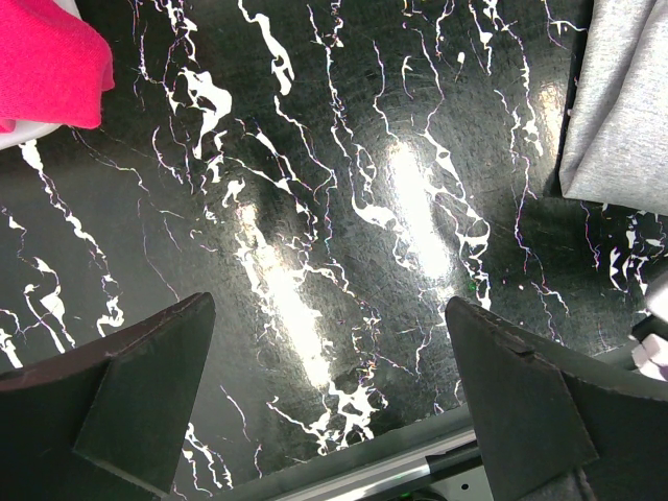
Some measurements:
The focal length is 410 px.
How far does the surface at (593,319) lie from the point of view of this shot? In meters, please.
0.327 m
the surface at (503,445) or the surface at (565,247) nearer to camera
the surface at (503,445)
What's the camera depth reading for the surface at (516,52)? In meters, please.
0.279 m
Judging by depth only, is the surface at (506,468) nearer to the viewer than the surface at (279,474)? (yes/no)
yes
